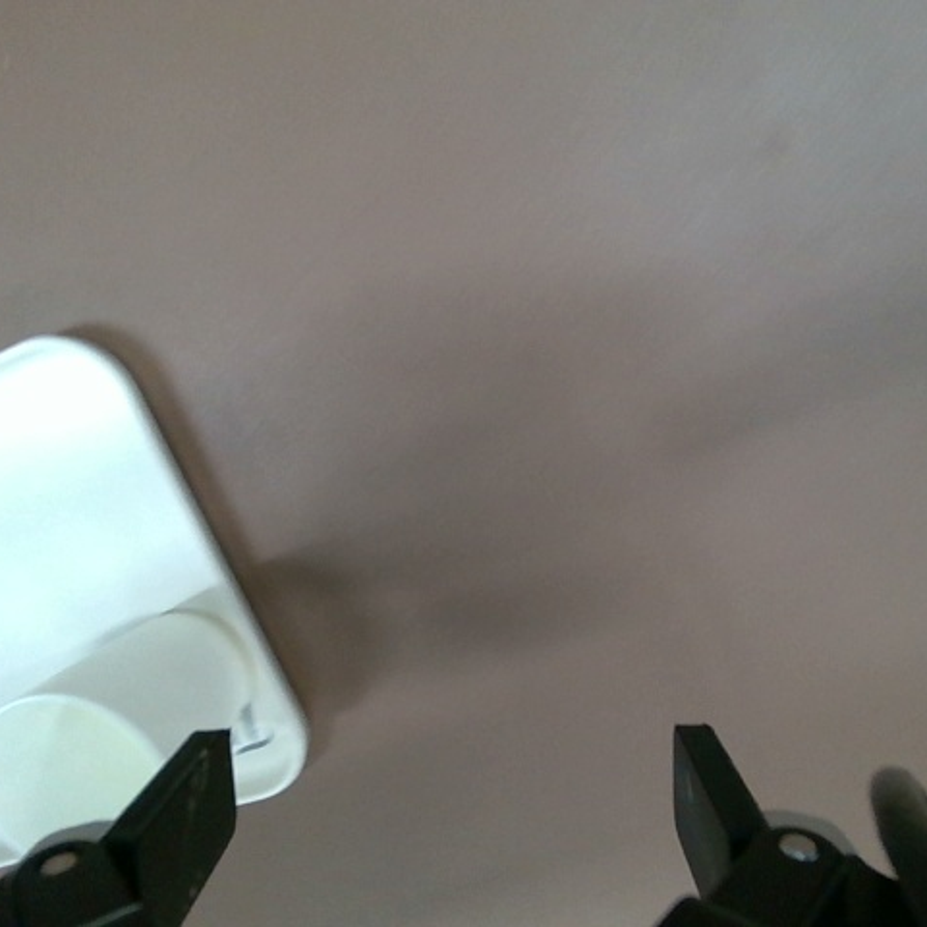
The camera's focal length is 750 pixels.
For alignment with the cup at (70, 752), is a left correction of the hand required? Reply YES or NO. YES
Quick one: in the hand's frame, is the cup at (70, 752) up or down from the tool line, and how far? Offset is 4.8cm down.
Forward distance along the gripper's axis, fingertips to the cup at (70, 752)? 8.6cm or so.
